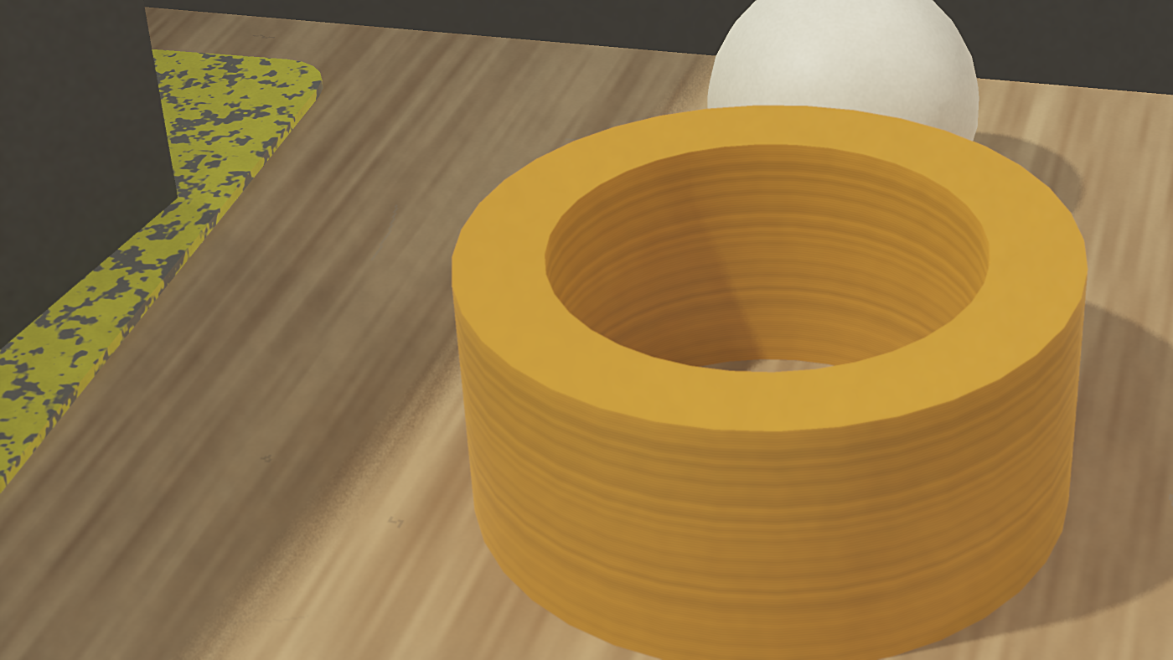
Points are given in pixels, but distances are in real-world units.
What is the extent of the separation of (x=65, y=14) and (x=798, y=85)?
0.150 meters

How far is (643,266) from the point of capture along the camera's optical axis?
0.416 metres

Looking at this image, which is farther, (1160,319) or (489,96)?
(489,96)

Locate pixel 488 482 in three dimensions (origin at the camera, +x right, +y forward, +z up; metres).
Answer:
(-0.017, 0.376, -0.026)

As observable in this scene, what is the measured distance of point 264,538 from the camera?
39.5 cm

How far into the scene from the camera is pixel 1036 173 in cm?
49.2

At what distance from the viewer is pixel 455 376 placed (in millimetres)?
436

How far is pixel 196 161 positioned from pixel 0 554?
0.470ft

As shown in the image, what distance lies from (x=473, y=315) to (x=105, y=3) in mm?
142

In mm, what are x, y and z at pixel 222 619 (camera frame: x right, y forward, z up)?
(-62, 376, -50)

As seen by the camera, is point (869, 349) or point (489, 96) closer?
point (869, 349)

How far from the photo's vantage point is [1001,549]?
1.185 feet

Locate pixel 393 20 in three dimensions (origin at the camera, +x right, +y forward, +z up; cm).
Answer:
(-6.2, 70.6, 9.9)

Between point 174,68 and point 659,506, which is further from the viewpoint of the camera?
point 174,68

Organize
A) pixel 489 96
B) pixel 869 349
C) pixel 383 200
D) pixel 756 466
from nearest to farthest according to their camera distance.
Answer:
pixel 756 466
pixel 869 349
pixel 383 200
pixel 489 96

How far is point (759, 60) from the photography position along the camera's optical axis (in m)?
0.443

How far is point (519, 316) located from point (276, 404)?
0.281ft

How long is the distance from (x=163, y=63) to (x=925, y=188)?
23.8 cm

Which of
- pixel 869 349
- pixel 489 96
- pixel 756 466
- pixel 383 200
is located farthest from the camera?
pixel 489 96

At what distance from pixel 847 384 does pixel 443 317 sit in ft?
0.438

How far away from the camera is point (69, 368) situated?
1.447 feet

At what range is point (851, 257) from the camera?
41.7 cm

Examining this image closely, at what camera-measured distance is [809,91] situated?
1.432 ft
